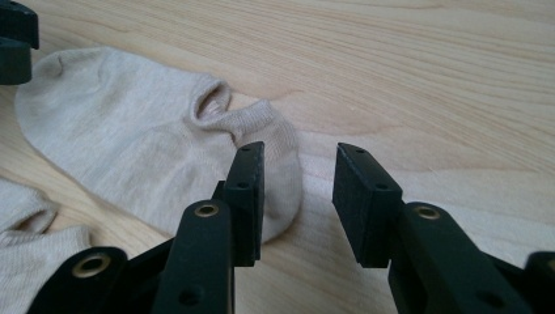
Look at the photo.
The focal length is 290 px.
(1) Which lies at the greater depth: pixel x=270, y=114 or pixel x=432, y=13?
Solution: Pixel x=432, y=13
(2) Length of the straight line joining pixel x=153, y=202 and pixel x=355, y=279 (cm)?
Solution: 9 cm
(3) does the camera sit more than 6.8 cm from pixel x=334, y=228
(yes/no)
Solution: Yes
(4) distance pixel x=177, y=148 and pixel x=96, y=55
Report lengths in cm.
Solution: 10 cm
